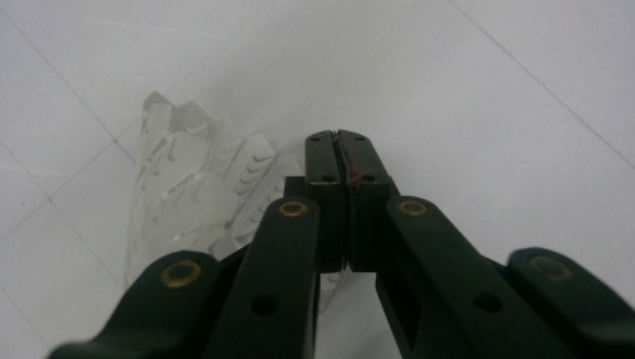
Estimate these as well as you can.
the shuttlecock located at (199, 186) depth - 9.9 cm
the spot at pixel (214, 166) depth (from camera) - 10.0 cm
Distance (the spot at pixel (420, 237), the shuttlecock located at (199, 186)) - 6.6 cm
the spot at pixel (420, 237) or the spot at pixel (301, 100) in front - the spot at pixel (420, 237)
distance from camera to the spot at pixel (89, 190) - 11.3 cm
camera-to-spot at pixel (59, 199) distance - 11.3 cm
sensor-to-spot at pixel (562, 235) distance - 10.4 cm
